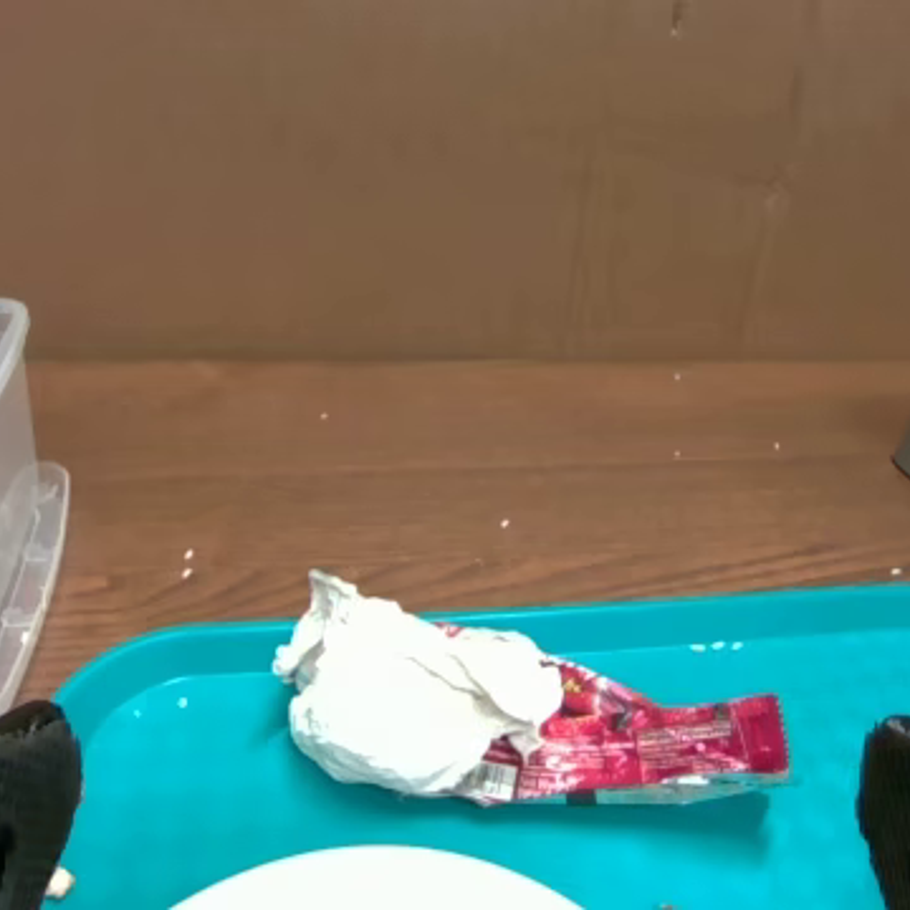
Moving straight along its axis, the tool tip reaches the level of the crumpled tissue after 14cm.
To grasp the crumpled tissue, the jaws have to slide left.
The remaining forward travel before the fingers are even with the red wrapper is 14cm.
